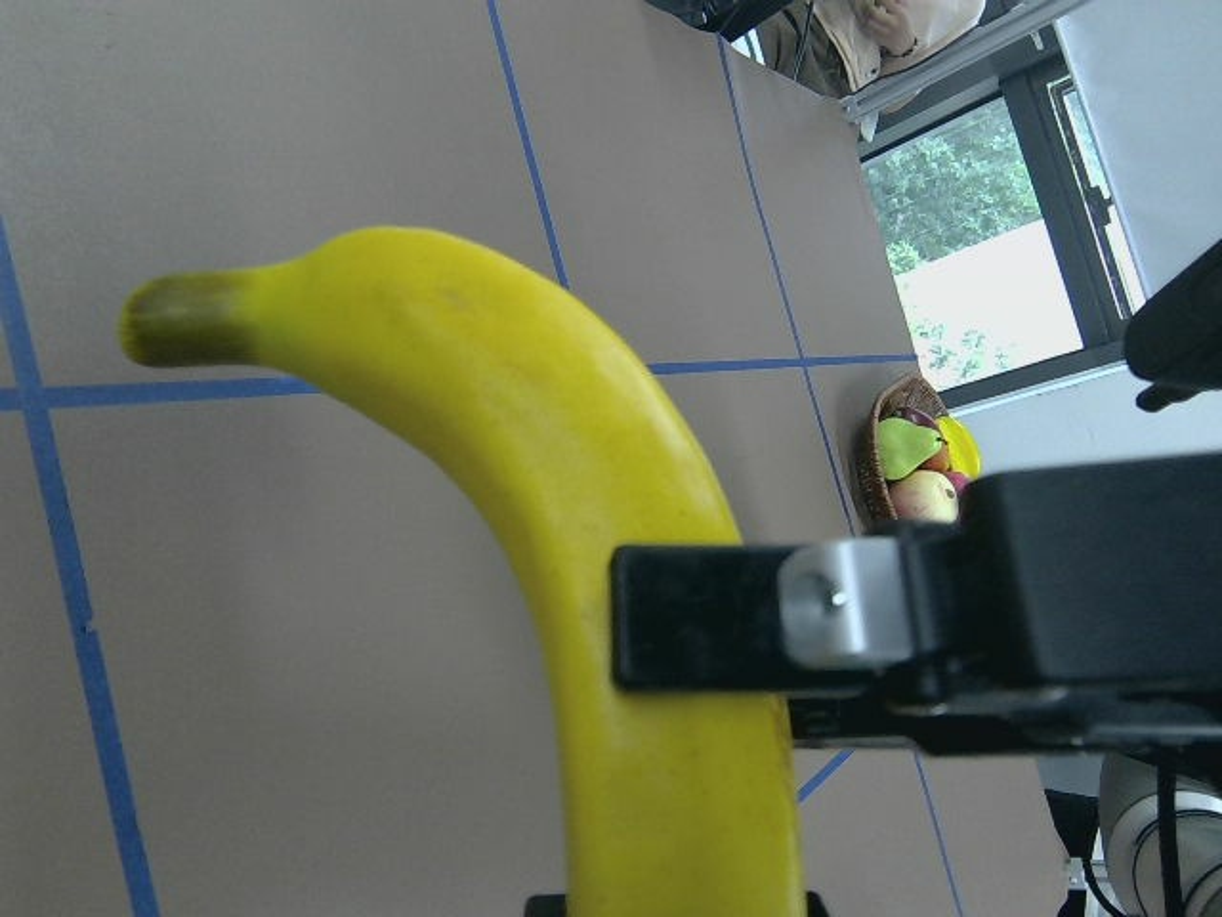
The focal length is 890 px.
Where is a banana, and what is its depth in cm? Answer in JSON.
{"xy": [426, 329], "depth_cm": 15.7}
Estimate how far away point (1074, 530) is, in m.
0.13
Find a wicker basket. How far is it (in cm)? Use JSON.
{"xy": [909, 392], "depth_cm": 116.9}
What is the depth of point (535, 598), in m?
0.15
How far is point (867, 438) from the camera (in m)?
1.05
